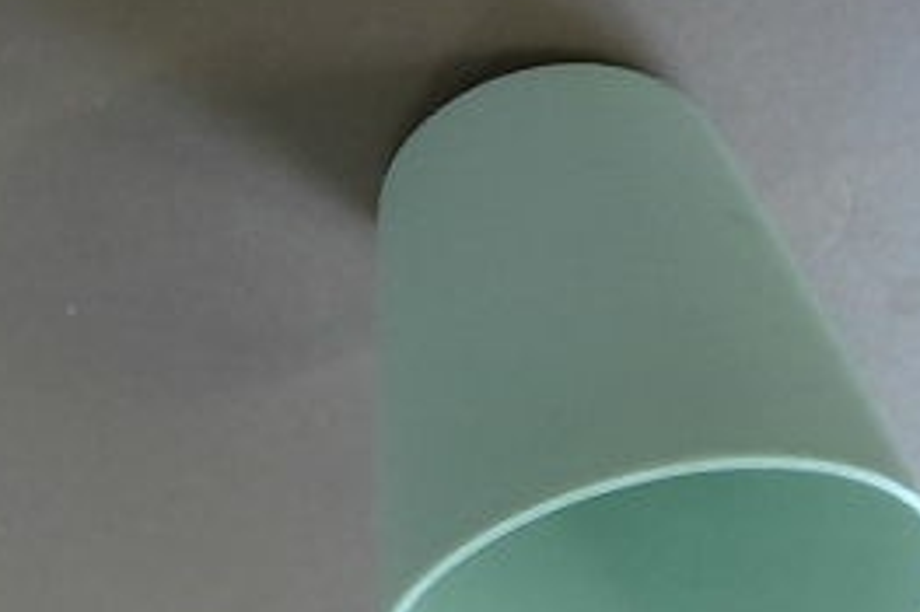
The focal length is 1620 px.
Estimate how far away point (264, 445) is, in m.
0.32
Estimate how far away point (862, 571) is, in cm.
22.7
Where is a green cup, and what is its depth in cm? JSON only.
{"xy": [659, 536], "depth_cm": 25.6}
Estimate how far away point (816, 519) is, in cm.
23.7
